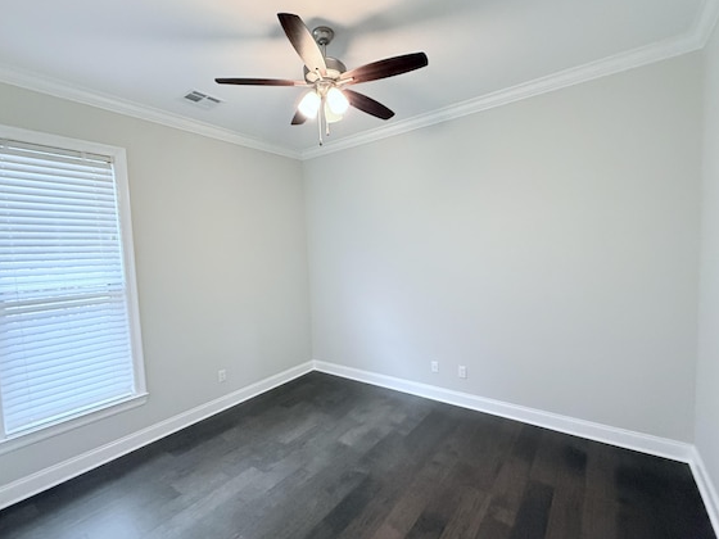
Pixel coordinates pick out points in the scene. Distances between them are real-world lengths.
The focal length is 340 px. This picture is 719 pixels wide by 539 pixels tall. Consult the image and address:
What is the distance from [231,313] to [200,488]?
157 cm

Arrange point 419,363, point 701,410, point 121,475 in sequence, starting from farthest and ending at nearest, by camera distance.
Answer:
1. point 419,363
2. point 121,475
3. point 701,410

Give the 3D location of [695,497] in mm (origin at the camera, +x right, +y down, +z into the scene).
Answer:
(1925, 1307, 1876)

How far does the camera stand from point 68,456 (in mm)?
2390

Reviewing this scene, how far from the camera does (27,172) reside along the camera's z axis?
2.23 metres

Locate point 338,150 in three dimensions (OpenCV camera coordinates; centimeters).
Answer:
(-23, -132, 378)

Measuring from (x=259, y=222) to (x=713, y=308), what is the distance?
3.62 meters

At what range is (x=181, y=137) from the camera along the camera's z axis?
301cm

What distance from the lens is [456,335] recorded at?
3.13 meters

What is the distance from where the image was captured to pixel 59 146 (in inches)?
92.7

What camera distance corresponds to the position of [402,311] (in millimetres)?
3477

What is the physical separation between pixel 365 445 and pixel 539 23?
9.82 ft

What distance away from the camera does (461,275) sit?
3.06 metres

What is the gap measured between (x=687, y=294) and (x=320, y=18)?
9.11 ft

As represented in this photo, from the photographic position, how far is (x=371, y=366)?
3758 millimetres

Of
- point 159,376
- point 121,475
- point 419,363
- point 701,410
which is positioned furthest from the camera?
point 419,363

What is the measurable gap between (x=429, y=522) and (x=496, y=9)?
2.77 metres

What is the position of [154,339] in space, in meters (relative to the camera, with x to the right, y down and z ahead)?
(-1.70, 0.58, 2.84)

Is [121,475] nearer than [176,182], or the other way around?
[121,475]

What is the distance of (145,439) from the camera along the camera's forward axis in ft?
9.07

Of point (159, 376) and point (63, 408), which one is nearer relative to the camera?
point (63, 408)

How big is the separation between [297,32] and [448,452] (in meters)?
2.74

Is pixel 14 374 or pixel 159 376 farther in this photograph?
pixel 159 376
